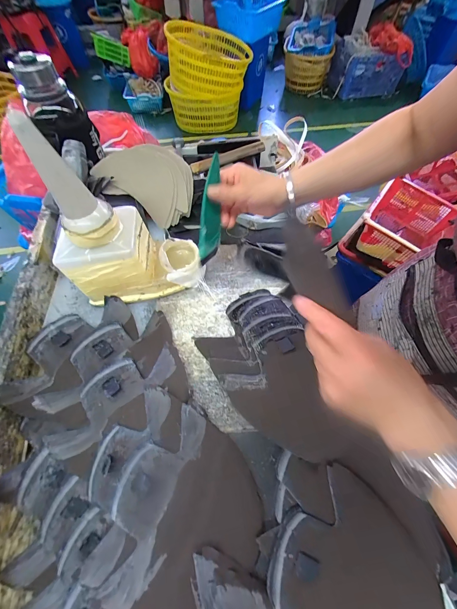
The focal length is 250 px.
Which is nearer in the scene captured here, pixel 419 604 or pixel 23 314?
pixel 419 604

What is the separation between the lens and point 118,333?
1.392 ft

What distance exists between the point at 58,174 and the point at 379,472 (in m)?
0.53

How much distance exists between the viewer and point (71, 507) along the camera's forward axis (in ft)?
1.09

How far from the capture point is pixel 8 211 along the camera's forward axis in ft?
2.74

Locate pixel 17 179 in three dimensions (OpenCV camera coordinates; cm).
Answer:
(-64.1, -38.0, 78.5)

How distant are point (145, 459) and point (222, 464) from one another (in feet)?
0.32

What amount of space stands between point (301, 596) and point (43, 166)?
0.54 metres

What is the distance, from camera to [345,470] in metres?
0.32

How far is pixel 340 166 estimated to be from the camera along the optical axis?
0.34 m

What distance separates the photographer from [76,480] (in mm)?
343

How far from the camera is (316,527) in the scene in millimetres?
294

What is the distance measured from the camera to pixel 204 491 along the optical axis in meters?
0.31

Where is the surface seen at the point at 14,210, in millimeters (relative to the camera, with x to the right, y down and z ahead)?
(-678, -300, 819)

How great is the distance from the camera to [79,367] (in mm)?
403

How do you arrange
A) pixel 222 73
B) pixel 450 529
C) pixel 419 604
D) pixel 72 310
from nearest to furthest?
pixel 450 529 < pixel 419 604 < pixel 72 310 < pixel 222 73

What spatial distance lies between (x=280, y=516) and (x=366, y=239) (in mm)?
788

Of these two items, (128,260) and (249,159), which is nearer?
(128,260)

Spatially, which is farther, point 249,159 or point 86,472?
point 249,159

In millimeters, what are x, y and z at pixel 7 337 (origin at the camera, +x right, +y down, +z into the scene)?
(-327, 49, 384)

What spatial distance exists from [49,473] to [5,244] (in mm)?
1874

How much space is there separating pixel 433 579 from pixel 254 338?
1.088 feet

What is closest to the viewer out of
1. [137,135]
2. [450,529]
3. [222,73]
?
[450,529]
